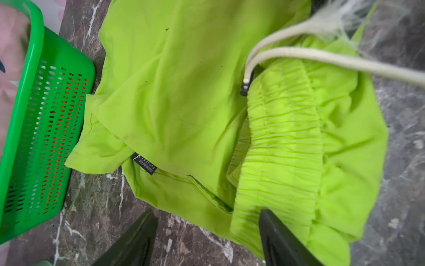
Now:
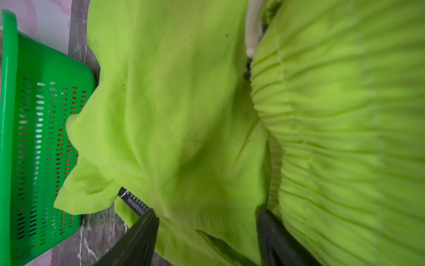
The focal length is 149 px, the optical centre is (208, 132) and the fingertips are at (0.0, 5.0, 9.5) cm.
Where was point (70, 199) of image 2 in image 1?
[83, 161]
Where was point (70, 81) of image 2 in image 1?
[76, 69]
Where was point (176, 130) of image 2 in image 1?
[183, 116]
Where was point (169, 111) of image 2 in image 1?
[180, 104]
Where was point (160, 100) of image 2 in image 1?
[175, 95]
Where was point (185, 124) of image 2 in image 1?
[190, 113]
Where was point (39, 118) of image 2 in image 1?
[44, 97]
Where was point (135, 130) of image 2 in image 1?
[158, 113]
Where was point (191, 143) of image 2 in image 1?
[192, 126]
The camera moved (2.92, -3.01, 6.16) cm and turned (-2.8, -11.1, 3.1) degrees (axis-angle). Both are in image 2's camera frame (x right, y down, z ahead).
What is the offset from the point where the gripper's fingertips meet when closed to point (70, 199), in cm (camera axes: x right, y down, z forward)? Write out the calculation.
In image 1: (83, 161)
Lens distortion: small
Without the rotation = (83, 161) rotated by (2.8, 11.1, -3.1) degrees = (128, 155)
Parallax in x = 128 - 70 = 58 px
Pixels from centre = 128 - 208 = -80 px
Depth = (focal length × move right - pixels from centre × move ahead) / parallax = (149 × 2.92 - (-80) × 6.16) / 58 = (435.08 - (-492.8)) / 58 = 927.88 / 58 = 16.0 cm
Right of the camera ≈ -14.9 cm
Down from the camera ≈ 6.8 cm
Offset = (right, down, depth) - fingertips = (-14.9, 6.8, 16.0) - (0.0, 5.0, 9.5) = (-14.9, 1.8, 6.5) cm
Between the fingers? no
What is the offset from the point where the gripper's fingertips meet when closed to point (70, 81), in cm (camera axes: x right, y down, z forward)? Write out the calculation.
In image 1: (76, 69)
Lens distortion: small
Without the rotation = (76, 69) rotated by (2.8, 11.1, -3.1) degrees = (116, 75)
Parallax in x = 116 - 70 = 46 px
Pixels from centre = 116 - 208 = -92 px
Depth = (focal length × move right - pixels from centre × move ahead) / parallax = (149 × 2.92 - (-92) × 6.16) / 46 = (435.08 - (-566.72)) / 46 = 1001.8 / 46 = 21.8 cm
Right of the camera ≈ -20.3 cm
Down from the camera ≈ -7.0 cm
Offset = (right, down, depth) - fingertips = (-20.3, -7.0, 21.8) - (0.0, 5.0, 9.5) = (-20.3, -12.0, 12.3) cm
Between the fingers? no
